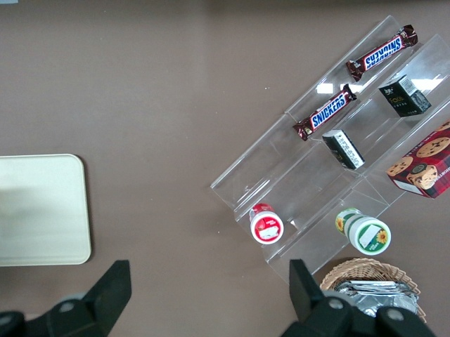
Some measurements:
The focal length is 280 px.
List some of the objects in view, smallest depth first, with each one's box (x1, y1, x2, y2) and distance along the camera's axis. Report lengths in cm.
white green lidded container: [335, 208, 392, 256]; 37.8 cm
small black box: [322, 130, 365, 170]; 45.0 cm
brown chocolate bar: [293, 84, 356, 140]; 52.7 cm
clear acrylic organizer: [211, 16, 450, 282]; 61.8 cm
woven wicker basket: [320, 258, 426, 323]; 62.7 cm

